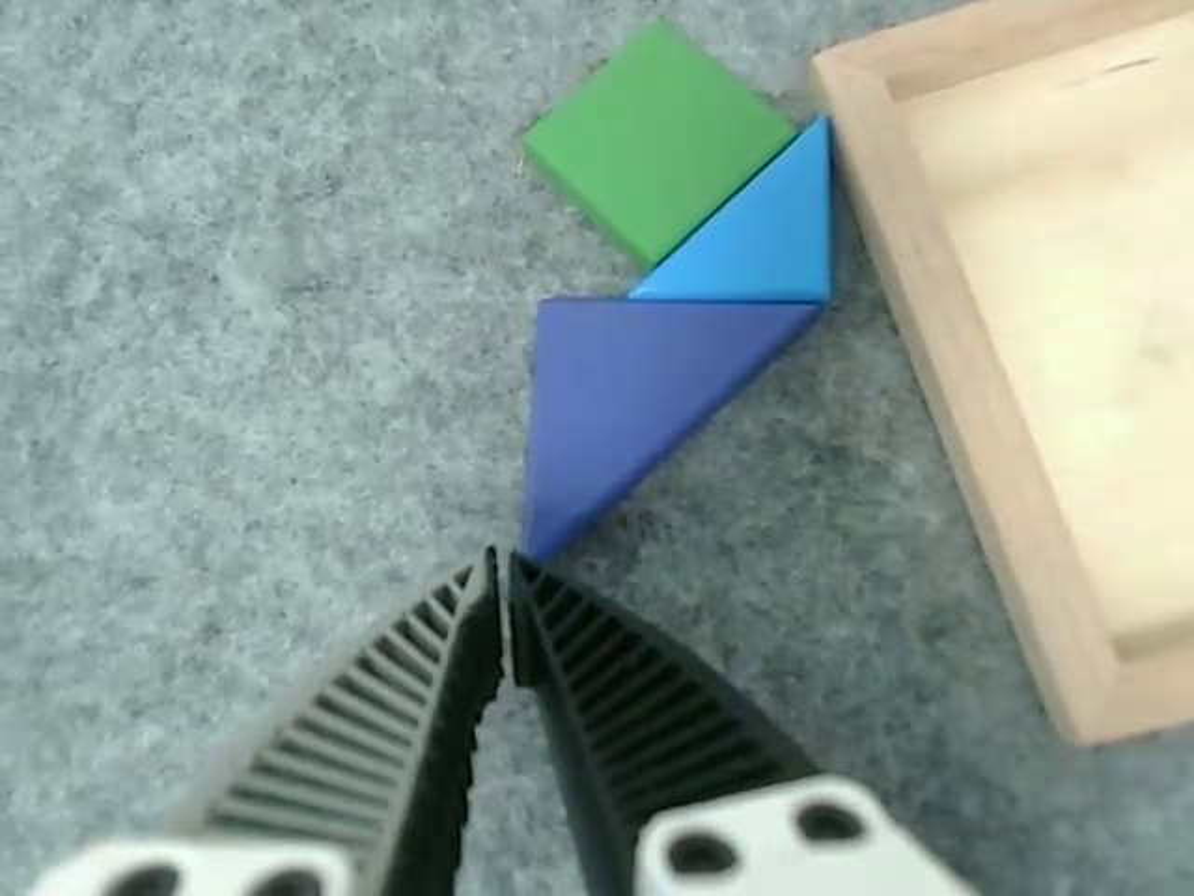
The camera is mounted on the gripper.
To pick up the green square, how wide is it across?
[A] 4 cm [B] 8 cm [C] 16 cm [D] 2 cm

[A]

